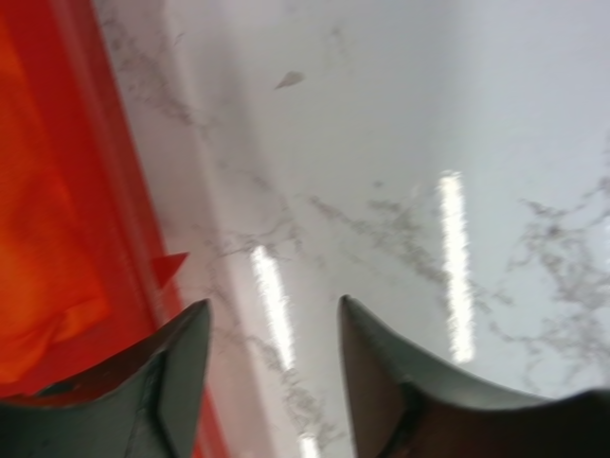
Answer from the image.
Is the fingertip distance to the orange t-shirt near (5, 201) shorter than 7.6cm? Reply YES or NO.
NO
